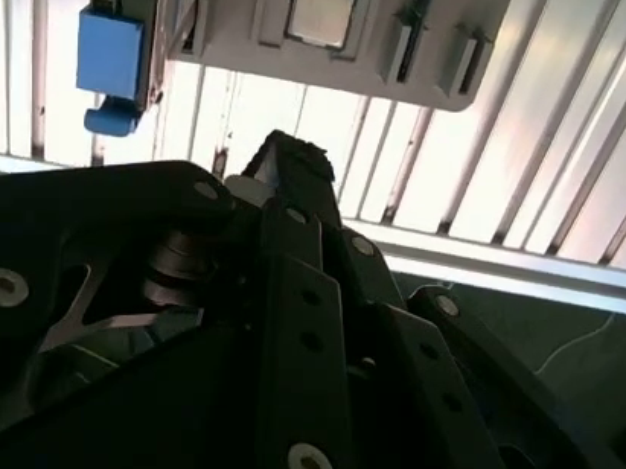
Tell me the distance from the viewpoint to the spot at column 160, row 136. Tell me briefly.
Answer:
15.0 inches from the camera.
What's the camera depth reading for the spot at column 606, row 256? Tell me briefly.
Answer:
Around 17.8 inches.
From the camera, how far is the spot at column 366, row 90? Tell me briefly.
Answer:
Estimated at 14.2 inches.
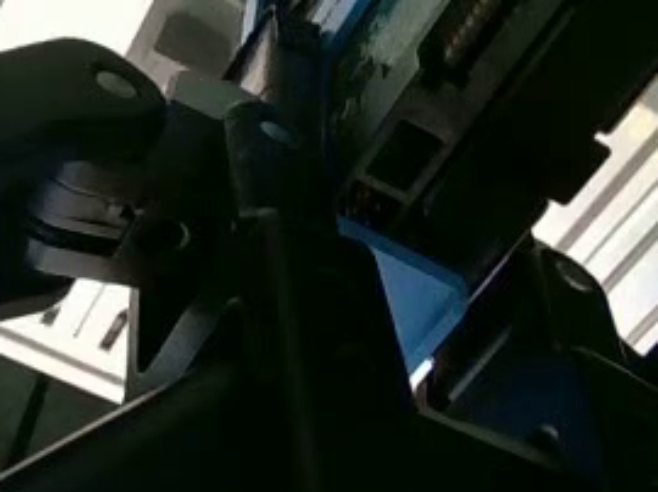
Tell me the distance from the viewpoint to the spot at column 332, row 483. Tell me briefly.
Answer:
3.0 inches from the camera.
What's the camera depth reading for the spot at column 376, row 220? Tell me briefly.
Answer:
Around 5.2 inches.
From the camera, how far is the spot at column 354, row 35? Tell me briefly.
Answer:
Estimated at 6.0 inches.
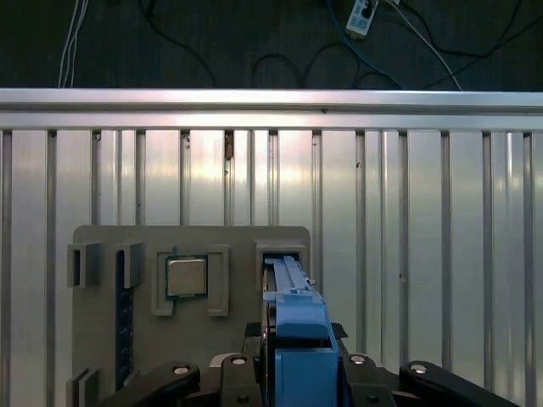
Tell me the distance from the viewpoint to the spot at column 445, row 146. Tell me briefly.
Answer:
12.4 inches from the camera.
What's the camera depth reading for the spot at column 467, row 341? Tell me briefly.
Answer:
Around 12.1 inches.
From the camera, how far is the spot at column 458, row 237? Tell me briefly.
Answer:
Estimated at 12.2 inches.
